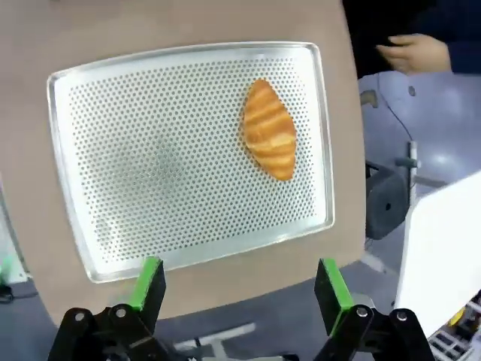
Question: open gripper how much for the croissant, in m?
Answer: around 0.074 meters

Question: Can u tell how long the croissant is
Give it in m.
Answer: around 0.141 meters

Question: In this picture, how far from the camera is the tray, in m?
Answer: around 0.357 meters

